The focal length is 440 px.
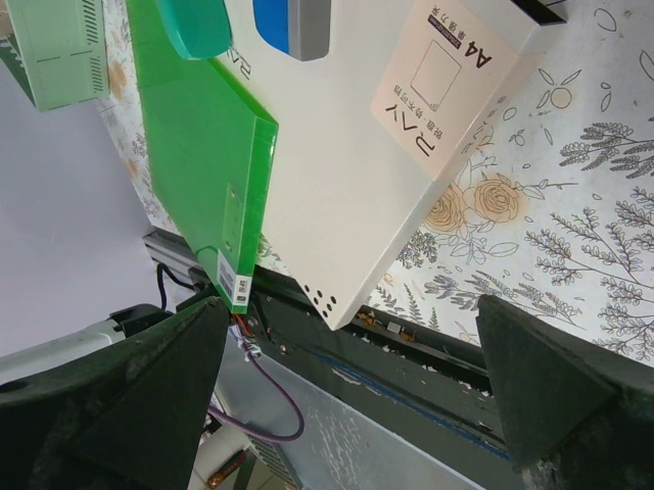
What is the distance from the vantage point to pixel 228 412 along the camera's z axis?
1042 mm

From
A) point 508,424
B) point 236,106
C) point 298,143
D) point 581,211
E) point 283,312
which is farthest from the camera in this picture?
point 283,312

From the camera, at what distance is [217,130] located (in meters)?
0.411

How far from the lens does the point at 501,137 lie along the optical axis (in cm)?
22.1

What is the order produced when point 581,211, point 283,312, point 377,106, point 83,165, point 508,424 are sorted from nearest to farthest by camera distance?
point 508,424 → point 581,211 → point 377,106 → point 283,312 → point 83,165

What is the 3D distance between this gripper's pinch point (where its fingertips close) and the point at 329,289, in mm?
236

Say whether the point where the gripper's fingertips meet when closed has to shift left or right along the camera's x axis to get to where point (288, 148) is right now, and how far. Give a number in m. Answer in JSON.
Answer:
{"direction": "left", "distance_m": 0.038}

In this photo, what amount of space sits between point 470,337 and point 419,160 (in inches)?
5.42

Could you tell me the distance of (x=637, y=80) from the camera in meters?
0.166

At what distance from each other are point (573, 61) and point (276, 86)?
0.205m

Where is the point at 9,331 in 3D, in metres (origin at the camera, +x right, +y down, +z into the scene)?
(-0.520, 0.142, 0.750)

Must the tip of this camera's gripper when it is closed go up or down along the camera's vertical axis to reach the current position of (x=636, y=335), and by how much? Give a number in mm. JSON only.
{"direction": "down", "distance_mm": 26}

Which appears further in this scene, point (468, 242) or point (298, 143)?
point (298, 143)

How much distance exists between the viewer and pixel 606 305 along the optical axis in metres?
0.218

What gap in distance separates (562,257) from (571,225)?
0.80 inches

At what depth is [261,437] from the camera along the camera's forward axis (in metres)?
0.850

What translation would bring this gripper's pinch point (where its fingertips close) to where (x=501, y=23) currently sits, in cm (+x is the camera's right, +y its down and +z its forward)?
(6.3, -11.1, 2.8)

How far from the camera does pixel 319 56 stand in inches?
10.37

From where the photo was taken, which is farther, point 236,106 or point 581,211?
point 236,106

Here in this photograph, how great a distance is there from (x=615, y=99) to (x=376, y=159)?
0.430 ft

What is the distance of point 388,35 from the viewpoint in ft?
0.741

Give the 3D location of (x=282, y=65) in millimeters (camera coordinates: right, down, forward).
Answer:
(-30, -124, 309)

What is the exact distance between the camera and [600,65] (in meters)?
0.173

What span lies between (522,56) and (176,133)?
41.0cm

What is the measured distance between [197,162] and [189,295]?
1.226 feet

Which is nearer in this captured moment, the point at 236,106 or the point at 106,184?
the point at 236,106

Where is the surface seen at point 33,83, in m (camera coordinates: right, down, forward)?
(-0.341, -0.188, 0.532)
